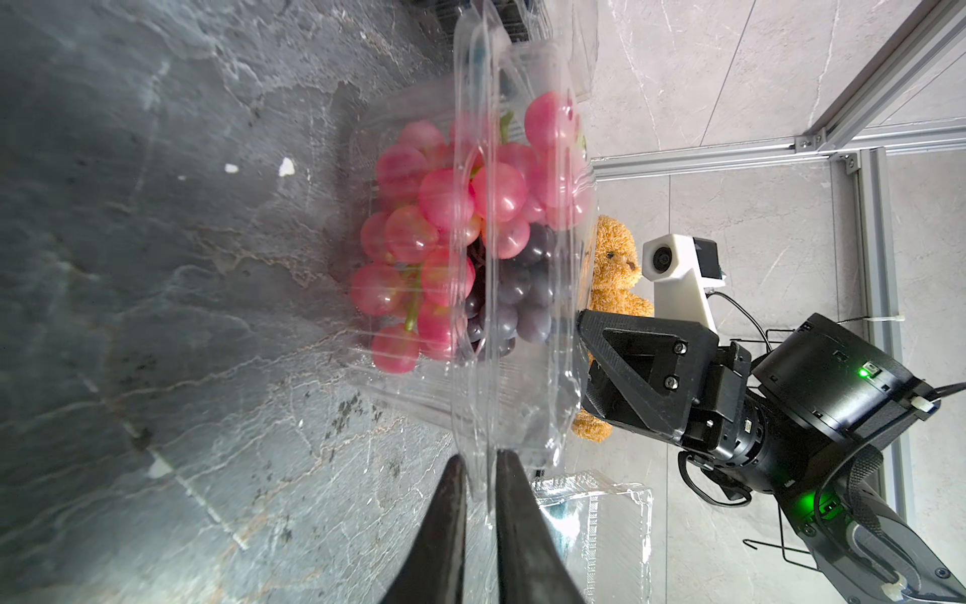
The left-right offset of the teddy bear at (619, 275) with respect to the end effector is 8 in right.
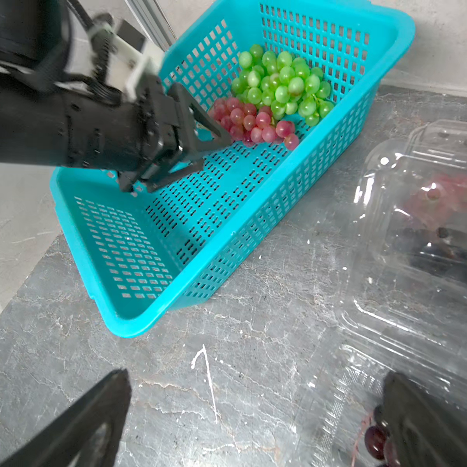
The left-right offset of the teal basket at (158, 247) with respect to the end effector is 5 in left.
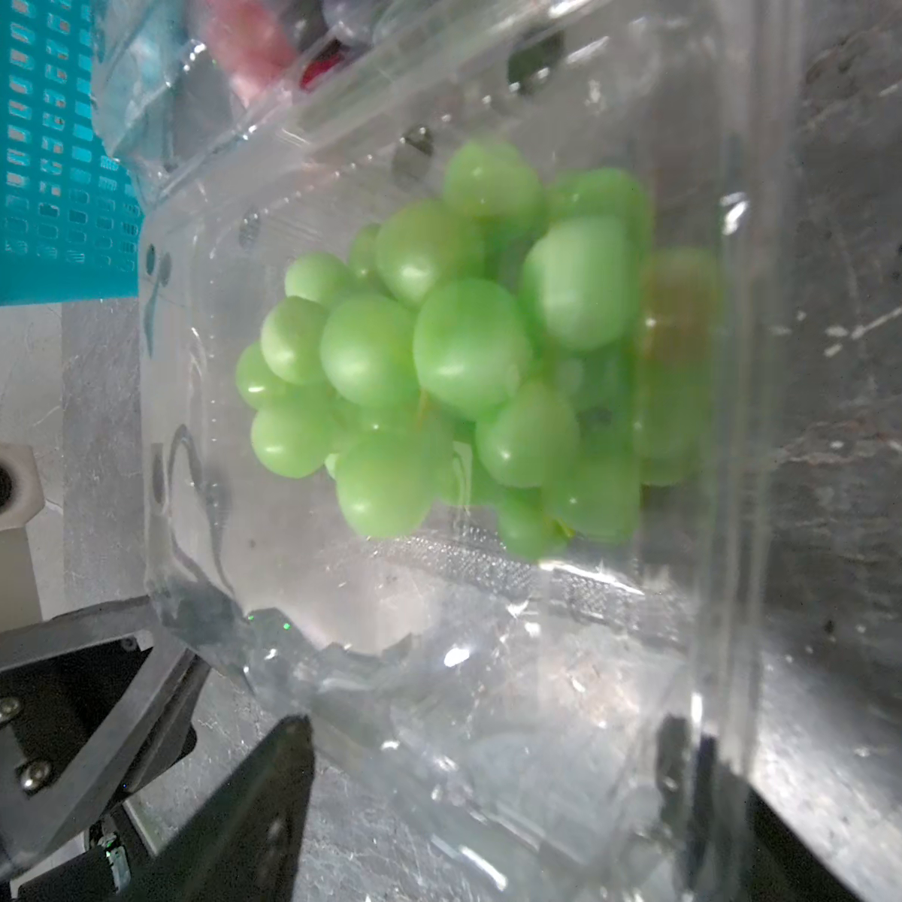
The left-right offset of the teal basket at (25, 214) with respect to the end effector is 10 in left.
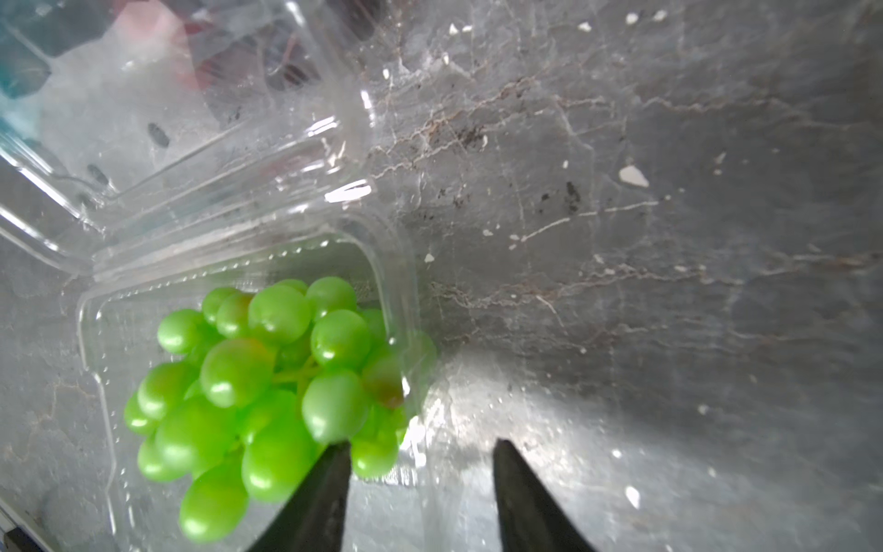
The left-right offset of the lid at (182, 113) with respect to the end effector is 6 in left.
